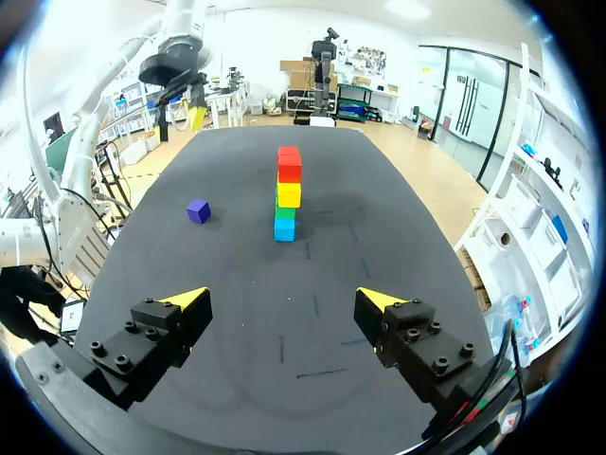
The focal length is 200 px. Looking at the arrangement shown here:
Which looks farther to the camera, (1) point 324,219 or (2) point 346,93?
(2) point 346,93

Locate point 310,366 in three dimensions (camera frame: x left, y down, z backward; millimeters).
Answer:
(-22, 163, -180)

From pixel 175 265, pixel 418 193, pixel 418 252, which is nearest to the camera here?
pixel 175 265

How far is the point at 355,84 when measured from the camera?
370.7cm

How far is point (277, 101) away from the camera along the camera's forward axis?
374.4 centimetres

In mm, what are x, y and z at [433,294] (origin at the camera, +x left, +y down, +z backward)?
(-223, 115, -238)

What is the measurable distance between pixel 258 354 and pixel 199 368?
0.074 metres

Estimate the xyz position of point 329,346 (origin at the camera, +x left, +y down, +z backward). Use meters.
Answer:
(-0.045, 0.147, -0.197)

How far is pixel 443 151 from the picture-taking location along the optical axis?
10.054ft

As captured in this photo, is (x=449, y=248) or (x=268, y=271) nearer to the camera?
(x=268, y=271)

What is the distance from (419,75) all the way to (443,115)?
118.5 centimetres

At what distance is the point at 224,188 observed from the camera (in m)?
0.418

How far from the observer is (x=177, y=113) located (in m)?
3.537

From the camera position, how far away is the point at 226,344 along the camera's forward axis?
19.4cm

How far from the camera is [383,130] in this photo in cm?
344.8

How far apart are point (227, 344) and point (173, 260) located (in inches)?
6.34

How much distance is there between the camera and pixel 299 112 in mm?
3480

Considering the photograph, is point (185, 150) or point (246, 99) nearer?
point (185, 150)

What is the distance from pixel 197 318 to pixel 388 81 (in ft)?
18.152

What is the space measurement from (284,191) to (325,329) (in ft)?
0.608

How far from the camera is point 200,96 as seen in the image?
256 mm

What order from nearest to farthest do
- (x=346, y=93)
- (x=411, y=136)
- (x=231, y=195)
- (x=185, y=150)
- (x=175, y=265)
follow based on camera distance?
(x=175, y=265)
(x=231, y=195)
(x=185, y=150)
(x=411, y=136)
(x=346, y=93)

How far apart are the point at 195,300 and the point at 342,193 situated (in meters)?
0.378
